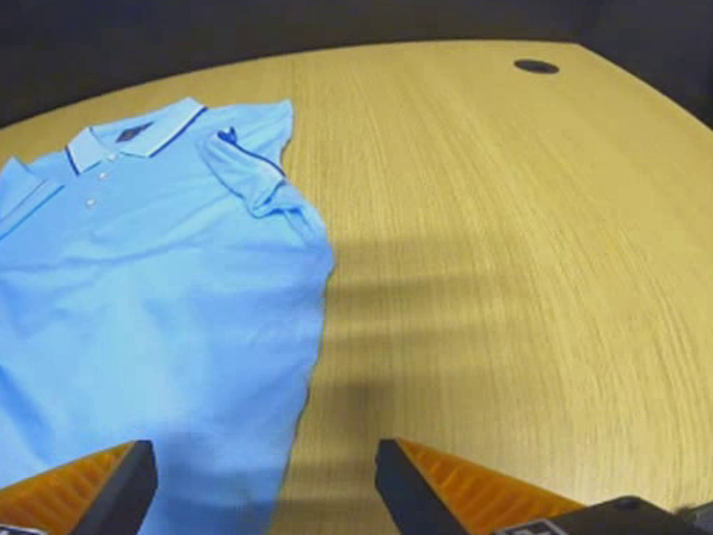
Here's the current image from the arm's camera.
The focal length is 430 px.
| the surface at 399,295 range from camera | 24.6 centimeters |
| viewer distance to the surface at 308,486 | 17.3 centimeters |
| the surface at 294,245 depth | 27.8 centimeters |
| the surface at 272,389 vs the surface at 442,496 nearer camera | the surface at 442,496 |
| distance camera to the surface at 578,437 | 17.8 centimeters |
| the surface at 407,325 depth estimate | 23.1 centimeters |
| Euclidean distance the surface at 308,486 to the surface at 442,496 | 9.9 centimeters |
